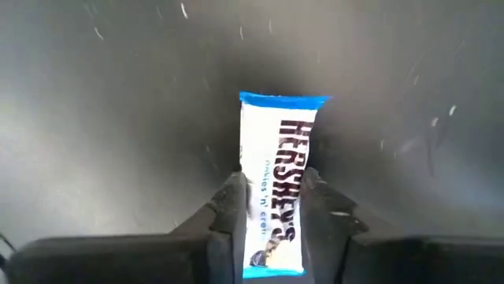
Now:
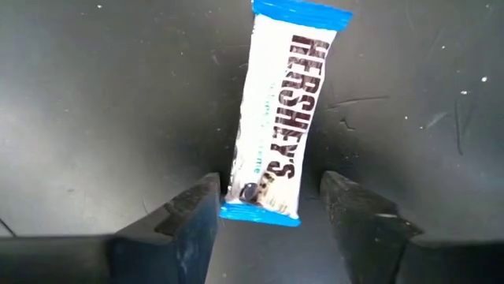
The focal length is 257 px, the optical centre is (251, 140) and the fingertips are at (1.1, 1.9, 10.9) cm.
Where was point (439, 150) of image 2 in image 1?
[412, 172]
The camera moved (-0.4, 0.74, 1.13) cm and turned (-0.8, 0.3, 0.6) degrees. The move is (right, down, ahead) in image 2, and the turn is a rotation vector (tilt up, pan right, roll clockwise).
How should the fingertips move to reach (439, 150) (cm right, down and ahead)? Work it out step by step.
In image 1: (412, 172)
Lens distortion: small
Without the rotation = (412, 172) rotated by (0.8, -0.3, -0.6) degrees = (410, 167)
Shift in x = 410 - 439 = -29 px
Pixels from centre = 410 - 251 = 159 px
Depth = (focal length * move right - pixels from centre * move ahead) / shift = (257 * (-0.4) - 159 * 1.13) / (-29) = (-102.8 - 179.67) / (-29) = -282.47 / (-29) = 9.7 cm
Right of the camera: about 7.3 cm
Down from the camera: about 0.4 cm
From the fingertips = (right, down, depth) - fingertips = (7.3, 0.4, 9.7) - (1.1, 1.9, 10.9) = (6.2, -1.5, -1.2) cm
Between the fingers? no
